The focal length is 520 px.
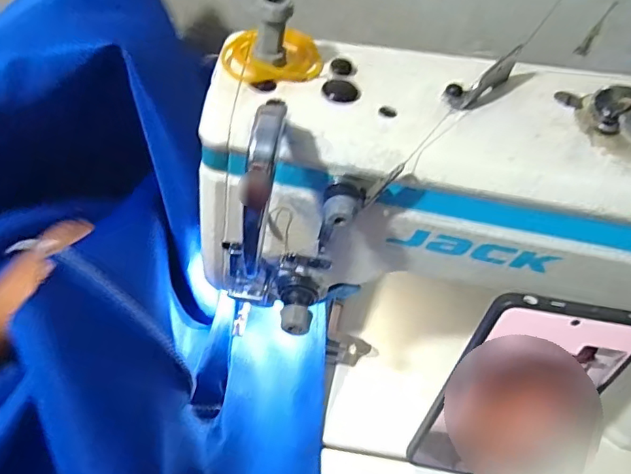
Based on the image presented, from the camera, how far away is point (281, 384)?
387mm

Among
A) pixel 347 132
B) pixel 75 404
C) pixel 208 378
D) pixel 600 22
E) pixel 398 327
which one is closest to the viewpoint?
pixel 347 132

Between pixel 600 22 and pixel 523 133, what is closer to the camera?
pixel 523 133

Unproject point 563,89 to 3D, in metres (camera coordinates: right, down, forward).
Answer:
(0.115, -0.068, 0.280)

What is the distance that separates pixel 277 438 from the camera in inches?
14.18

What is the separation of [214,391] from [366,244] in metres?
0.170

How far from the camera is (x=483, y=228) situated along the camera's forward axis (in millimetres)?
254

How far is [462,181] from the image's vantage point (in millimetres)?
238

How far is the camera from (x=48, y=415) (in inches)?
10.17

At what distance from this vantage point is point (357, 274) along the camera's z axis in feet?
0.964

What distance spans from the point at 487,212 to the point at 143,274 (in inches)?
8.33

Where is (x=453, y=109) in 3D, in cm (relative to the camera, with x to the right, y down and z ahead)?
(6.0, -5.5, 25.5)

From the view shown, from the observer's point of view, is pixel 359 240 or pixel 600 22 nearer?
pixel 359 240

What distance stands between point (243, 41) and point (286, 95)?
0.144ft

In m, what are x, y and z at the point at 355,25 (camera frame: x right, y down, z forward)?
(0.043, -0.258, 0.691)

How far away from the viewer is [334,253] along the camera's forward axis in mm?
281

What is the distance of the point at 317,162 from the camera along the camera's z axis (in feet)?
0.778

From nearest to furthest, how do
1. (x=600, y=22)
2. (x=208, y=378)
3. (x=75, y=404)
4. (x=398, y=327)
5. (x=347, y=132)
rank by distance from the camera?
1. (x=347, y=132)
2. (x=75, y=404)
3. (x=208, y=378)
4. (x=398, y=327)
5. (x=600, y=22)

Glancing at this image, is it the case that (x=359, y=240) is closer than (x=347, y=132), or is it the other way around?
(x=347, y=132)

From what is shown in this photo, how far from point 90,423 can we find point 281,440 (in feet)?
0.476

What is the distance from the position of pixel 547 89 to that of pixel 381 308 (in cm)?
22.1

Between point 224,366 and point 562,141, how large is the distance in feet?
0.820

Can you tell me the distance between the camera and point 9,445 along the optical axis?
0.267 metres
